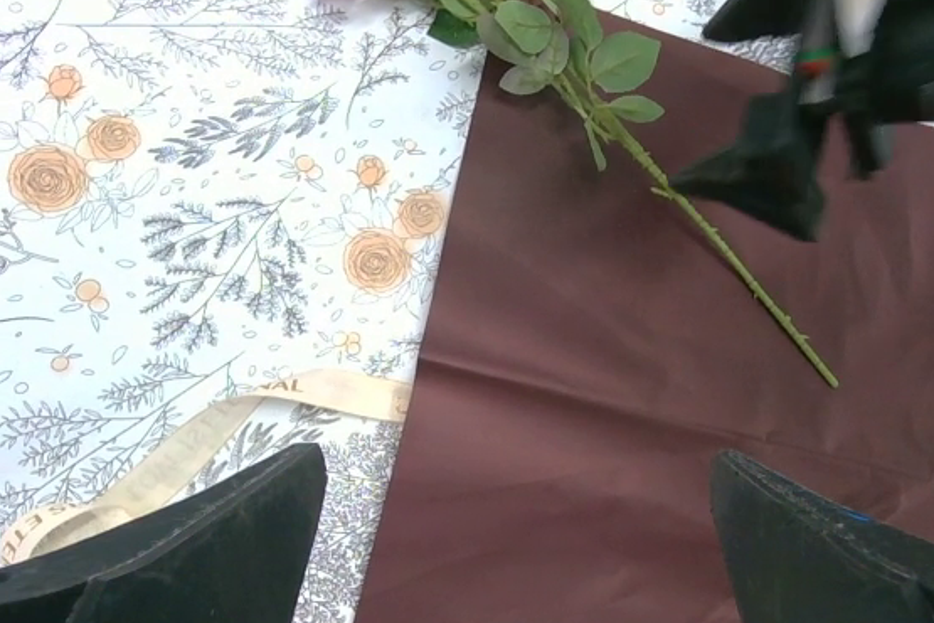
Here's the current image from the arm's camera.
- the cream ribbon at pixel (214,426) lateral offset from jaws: 0.170 metres left
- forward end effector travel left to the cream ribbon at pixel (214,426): 0.132 metres
